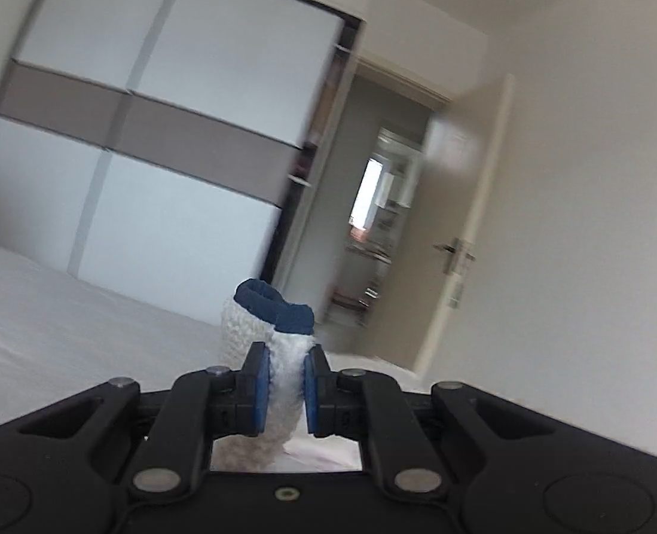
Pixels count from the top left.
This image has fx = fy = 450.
**Question:** Out of point 355,205 and point 163,167, which is closer in?
**Answer:** The closer one is point 163,167.

**Question:** Need depth of the sliding wardrobe near 164,142 from the camera.
**Answer:** Roughly 1.87 m.

**Question:** Which is the more distant of point 159,295 and point 620,128?
**Answer:** Point 159,295 is farther.

**Question:** From where this photo was taken, how far away is point 335,92?
**Answer:** 2.06 m or so.

**Question:** Looking at this photo, what's the depth of the open door near 457,226?
**Answer:** 2.19 m.

**Question:** how much further back is point 523,215 compared to point 581,294
**Answer:** Roughly 0.39 m farther from the camera.

**Question:** What's the length of the vector from the sliding wardrobe near 164,142 to the open door near 457,226?
**Answer:** It comes to 1.48 m.

